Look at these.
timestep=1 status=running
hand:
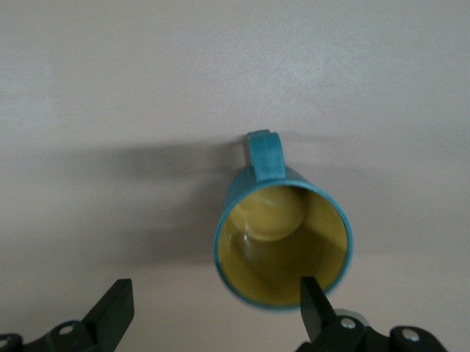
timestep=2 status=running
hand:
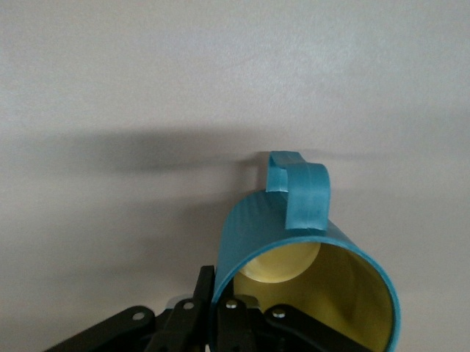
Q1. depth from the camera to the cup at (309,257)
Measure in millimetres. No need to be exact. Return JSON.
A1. {"value_mm": 189}

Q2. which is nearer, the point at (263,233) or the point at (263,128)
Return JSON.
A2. {"value": "point at (263,233)"}

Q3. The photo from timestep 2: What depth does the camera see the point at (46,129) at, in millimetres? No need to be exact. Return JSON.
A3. {"value_mm": 188}

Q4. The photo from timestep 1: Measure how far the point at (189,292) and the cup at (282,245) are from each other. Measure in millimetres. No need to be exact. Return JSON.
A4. {"value_mm": 103}

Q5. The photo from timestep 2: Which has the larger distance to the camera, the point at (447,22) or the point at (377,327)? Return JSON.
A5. {"value": "point at (447,22)"}

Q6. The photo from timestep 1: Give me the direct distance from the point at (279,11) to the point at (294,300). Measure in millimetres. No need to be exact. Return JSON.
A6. {"value_mm": 210}

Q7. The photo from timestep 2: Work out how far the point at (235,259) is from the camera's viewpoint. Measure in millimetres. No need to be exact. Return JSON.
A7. {"value_mm": 117}

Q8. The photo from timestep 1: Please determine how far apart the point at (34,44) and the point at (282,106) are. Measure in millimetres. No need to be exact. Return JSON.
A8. {"value_mm": 204}

